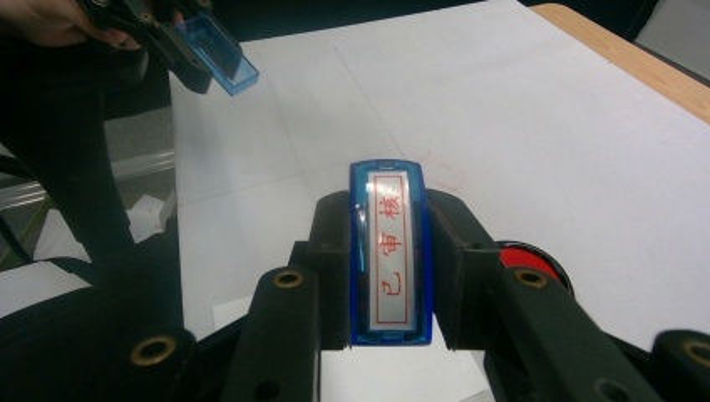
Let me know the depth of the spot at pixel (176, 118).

It's 14.6 in away.

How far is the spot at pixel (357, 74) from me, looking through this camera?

16.4 in.

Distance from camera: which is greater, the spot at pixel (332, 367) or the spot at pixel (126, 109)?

The spot at pixel (126, 109), I'd say.

